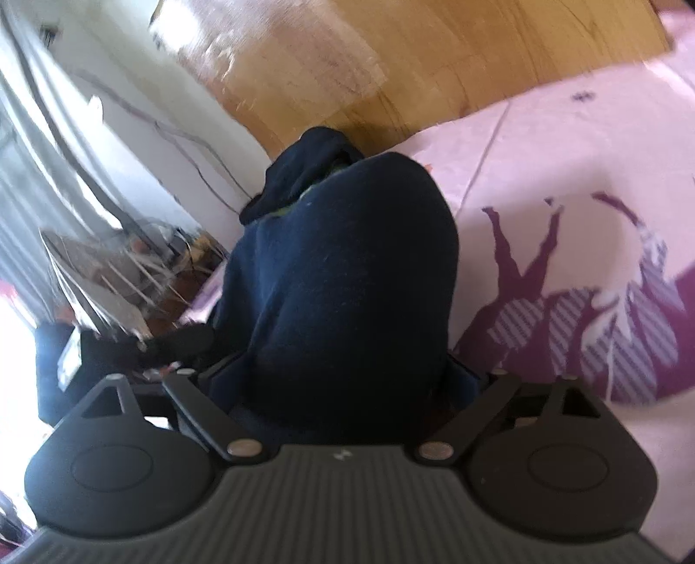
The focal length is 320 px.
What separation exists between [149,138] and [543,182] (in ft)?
2.740

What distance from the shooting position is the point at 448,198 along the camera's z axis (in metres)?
0.254

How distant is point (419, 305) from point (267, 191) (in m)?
0.436

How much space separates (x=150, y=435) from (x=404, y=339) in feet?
0.269

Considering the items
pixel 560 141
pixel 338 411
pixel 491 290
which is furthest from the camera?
pixel 560 141

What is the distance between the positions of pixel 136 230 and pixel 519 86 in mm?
1044

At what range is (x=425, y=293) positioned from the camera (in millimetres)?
114

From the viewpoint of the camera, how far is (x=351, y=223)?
0.391 ft

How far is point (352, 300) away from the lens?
108 mm

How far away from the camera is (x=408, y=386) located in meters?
0.103

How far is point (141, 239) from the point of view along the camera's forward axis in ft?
2.881

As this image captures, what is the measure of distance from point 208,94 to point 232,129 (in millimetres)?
100

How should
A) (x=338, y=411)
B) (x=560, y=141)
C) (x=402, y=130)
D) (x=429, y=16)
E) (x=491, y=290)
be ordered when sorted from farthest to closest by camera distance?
(x=402, y=130) → (x=429, y=16) → (x=560, y=141) → (x=491, y=290) → (x=338, y=411)

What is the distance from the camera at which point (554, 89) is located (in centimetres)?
27.8

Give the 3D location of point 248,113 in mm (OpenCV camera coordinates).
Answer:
(-182, -327, 560)

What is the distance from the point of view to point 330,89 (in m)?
0.460

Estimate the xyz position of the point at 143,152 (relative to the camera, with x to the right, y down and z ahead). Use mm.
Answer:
(-490, -314, 651)

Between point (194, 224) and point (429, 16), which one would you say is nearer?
point (429, 16)

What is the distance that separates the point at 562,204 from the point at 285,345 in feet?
0.579

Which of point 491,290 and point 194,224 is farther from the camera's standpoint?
point 194,224

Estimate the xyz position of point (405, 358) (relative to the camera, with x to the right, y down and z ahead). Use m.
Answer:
(0.022, 0.027, 0.105)

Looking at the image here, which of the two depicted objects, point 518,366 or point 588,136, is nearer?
point 518,366

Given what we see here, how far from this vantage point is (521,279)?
0.148 metres
